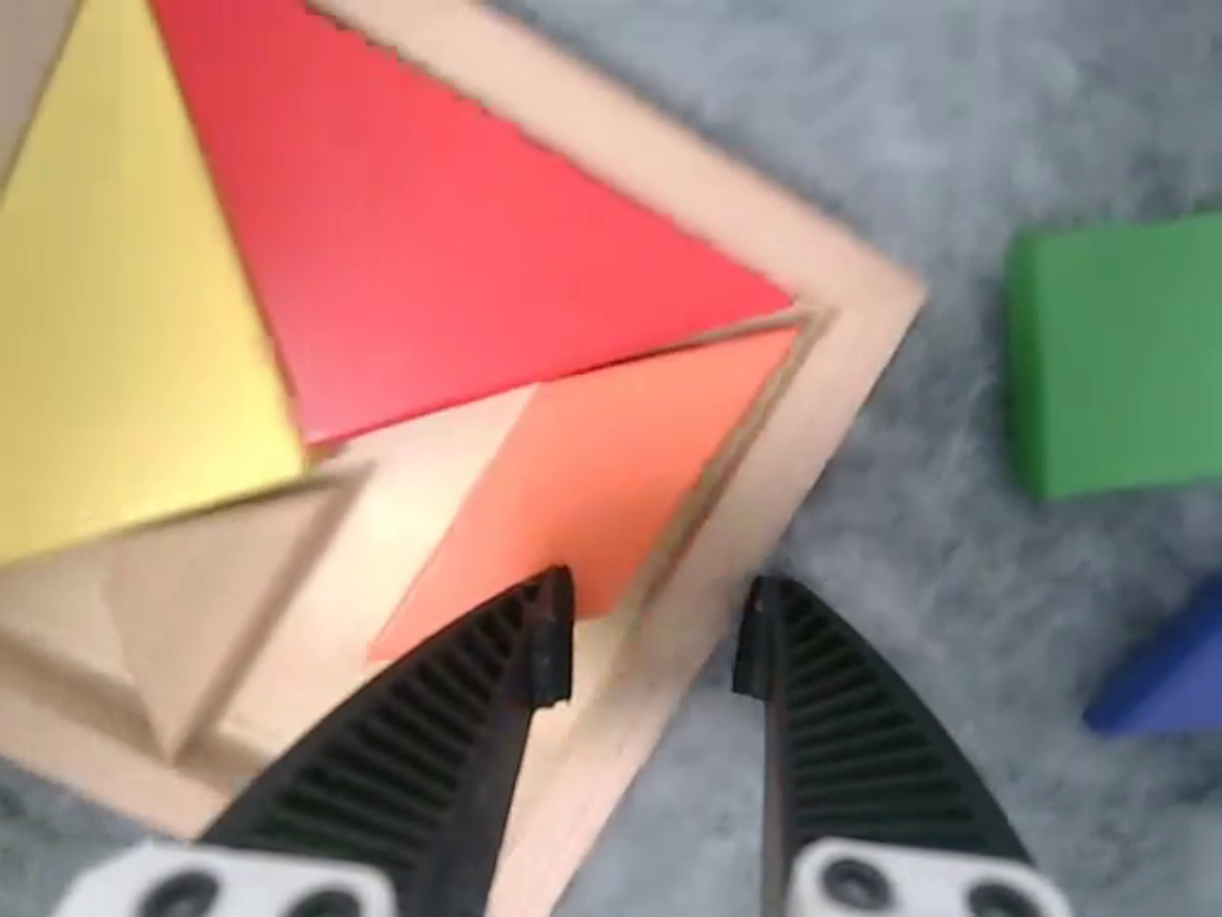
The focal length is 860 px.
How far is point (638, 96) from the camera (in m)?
0.114
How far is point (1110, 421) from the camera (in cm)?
11.3
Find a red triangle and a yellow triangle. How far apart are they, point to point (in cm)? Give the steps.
Red triangle: at (434, 262), depth ≈ 10.9 cm
Yellow triangle: at (142, 396), depth ≈ 11.1 cm
Gap across the image ≈ 4.2 cm
Depth gap = 11.1 - 10.9 = 0.2 cm
Straight-line distance = √(gap across the image² + depth gap²) = √(4.2² + 0.2²) = 4.2 cm
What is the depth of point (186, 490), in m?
0.114
